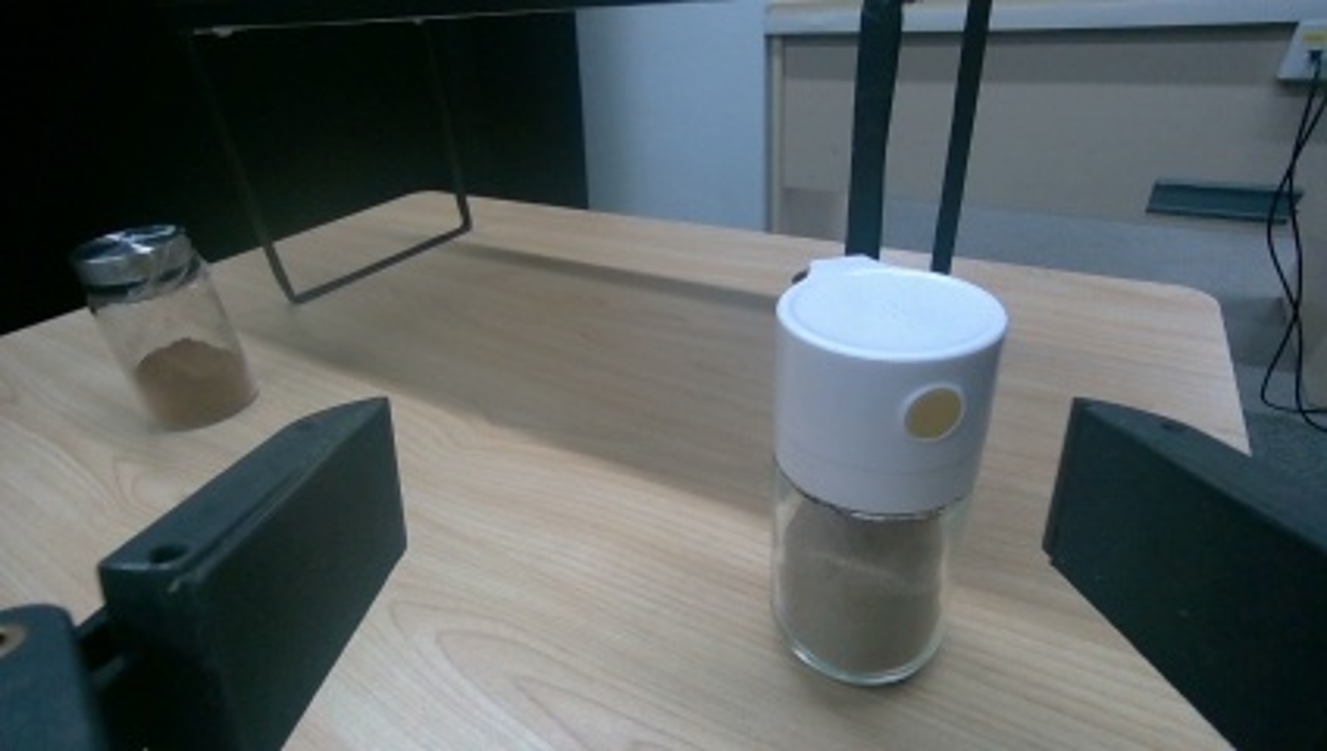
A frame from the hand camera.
Question: Edge to edge, how wide is the white flip cap @ (874, 502)? Use a full sentence.
Answer: In reality, the white flip cap @ (874, 502) is 0.067 m wide.

Question: Depth to the white flip cap @ (874, 502), please. Use a full sentence.
Answer: The estimated depth of the white flip cap @ (874, 502) from the camera is 0.223 m.

